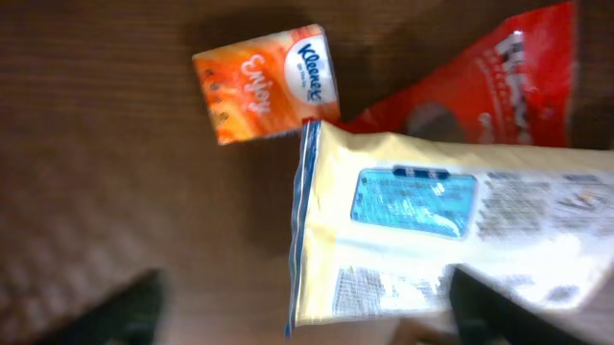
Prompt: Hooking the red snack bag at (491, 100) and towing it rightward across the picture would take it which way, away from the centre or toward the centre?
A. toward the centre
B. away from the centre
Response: B. away from the centre

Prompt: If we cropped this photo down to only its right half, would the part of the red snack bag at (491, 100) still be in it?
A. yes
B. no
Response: A. yes

